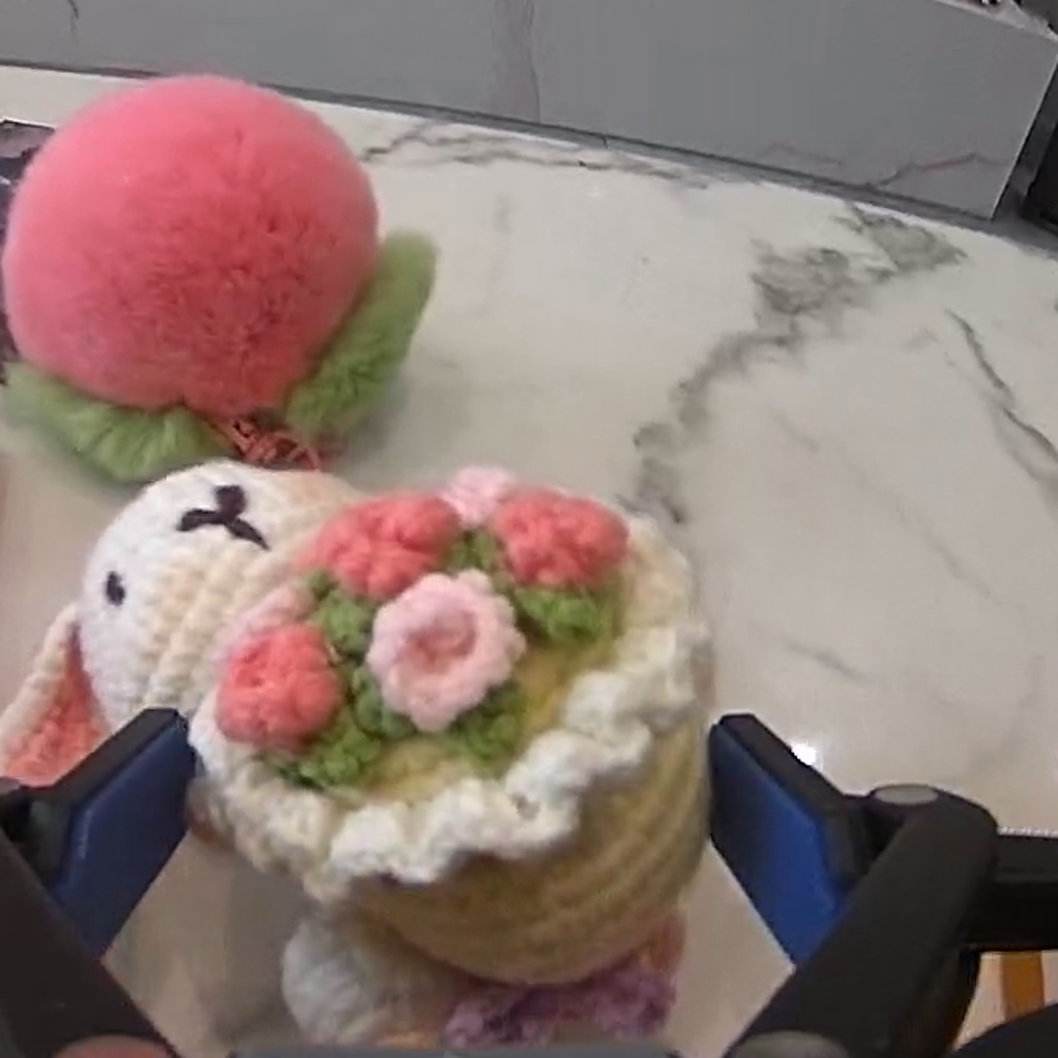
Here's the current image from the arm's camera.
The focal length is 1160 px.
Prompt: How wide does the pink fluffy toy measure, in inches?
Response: The pink fluffy toy measures 3.4in across.

